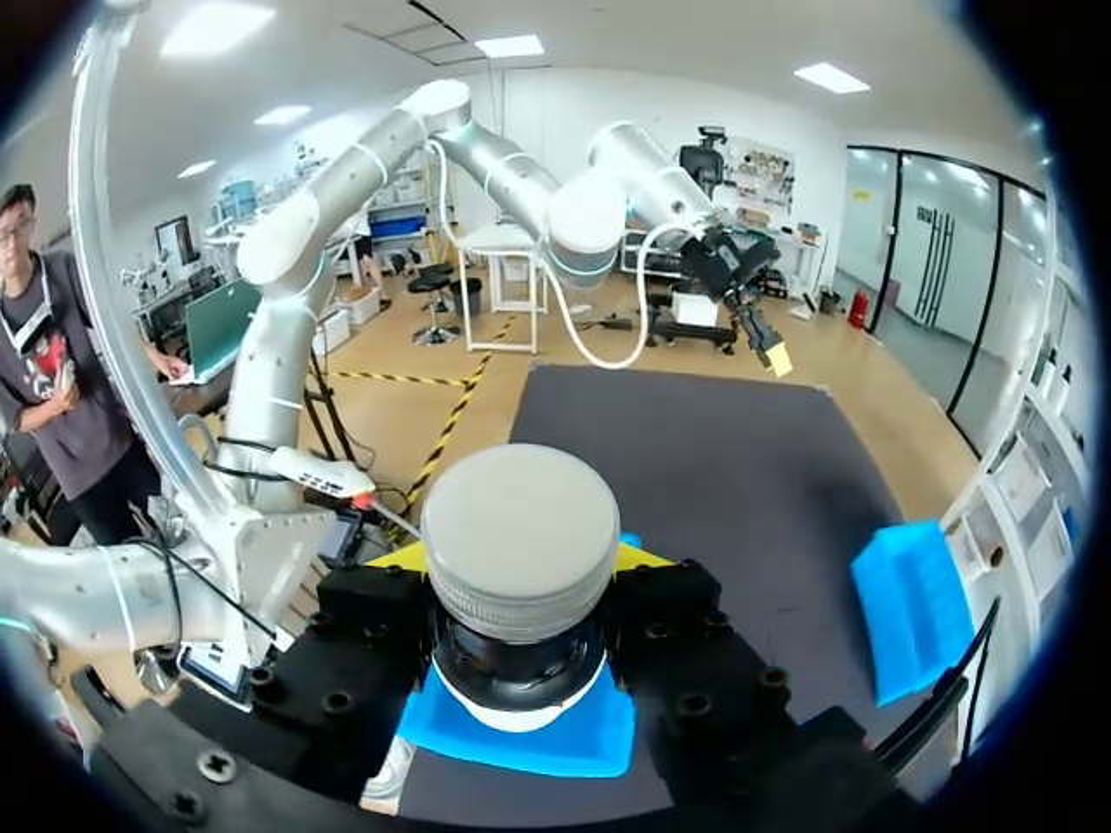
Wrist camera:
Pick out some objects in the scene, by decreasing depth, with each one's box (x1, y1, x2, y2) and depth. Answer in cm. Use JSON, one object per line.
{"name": "blue plastic bin", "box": [370, 215, 427, 239], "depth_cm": 369.2}
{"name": "white box", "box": [340, 286, 380, 326], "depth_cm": 285.2}
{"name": "white box", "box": [312, 309, 351, 357], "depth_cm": 250.1}
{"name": "black stool", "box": [408, 264, 460, 345], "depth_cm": 239.7}
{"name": "white box", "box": [672, 293, 719, 328], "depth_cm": 237.4}
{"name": "white table", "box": [458, 224, 547, 354], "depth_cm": 204.3}

